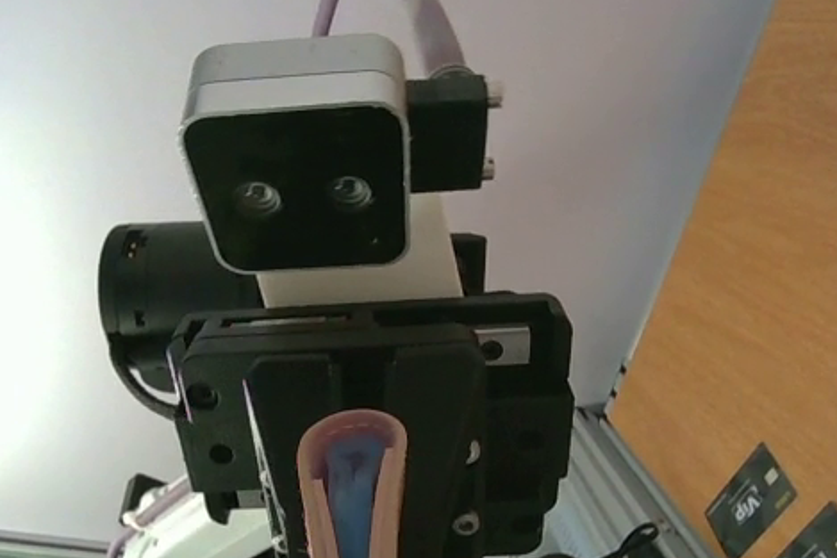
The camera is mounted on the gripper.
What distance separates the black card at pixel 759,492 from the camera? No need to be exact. 52 cm, roughly.
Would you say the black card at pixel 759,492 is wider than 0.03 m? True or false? True
